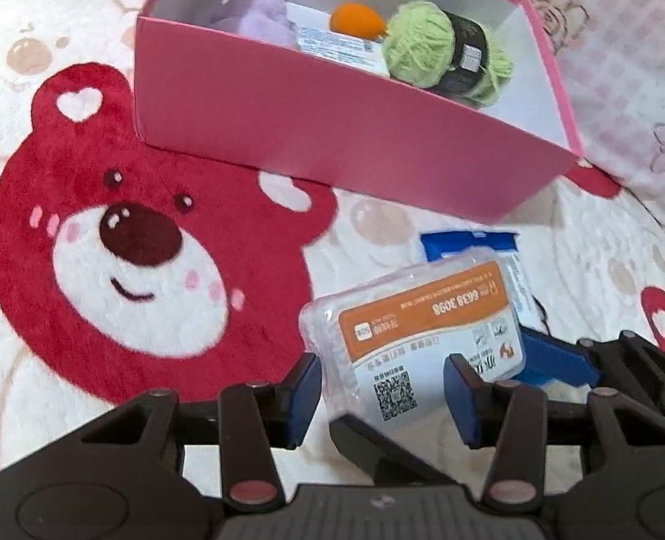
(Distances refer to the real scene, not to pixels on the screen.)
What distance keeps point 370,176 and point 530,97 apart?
0.512ft

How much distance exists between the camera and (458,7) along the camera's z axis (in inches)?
13.74

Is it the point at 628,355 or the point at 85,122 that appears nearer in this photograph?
the point at 628,355

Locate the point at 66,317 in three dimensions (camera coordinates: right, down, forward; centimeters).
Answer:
(-14.6, 2.6, 20.9)

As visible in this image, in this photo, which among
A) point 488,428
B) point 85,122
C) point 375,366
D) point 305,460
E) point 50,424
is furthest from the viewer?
point 85,122

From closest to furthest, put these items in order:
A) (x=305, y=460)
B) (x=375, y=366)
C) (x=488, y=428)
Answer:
1. (x=488, y=428)
2. (x=375, y=366)
3. (x=305, y=460)

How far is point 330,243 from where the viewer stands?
0.951ft

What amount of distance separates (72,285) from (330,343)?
16.3cm

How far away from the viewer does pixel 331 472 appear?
0.227m

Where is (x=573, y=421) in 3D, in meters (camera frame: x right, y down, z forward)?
(0.053, 0.034, 0.084)

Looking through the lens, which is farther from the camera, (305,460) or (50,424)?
(305,460)

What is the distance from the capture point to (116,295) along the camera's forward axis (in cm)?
22.7

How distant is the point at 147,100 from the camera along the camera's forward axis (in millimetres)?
228

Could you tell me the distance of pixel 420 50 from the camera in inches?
12.28

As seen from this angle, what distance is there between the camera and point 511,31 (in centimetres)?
34.3

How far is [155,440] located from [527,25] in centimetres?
40.5

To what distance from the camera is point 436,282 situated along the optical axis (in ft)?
0.530

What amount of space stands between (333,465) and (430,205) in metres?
0.196

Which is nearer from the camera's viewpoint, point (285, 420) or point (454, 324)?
point (285, 420)

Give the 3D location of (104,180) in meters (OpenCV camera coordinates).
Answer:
(-0.144, -0.054, 0.248)

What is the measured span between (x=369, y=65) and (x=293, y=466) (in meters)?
0.298

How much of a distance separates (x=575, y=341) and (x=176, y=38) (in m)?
0.353

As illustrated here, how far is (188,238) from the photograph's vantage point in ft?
0.839
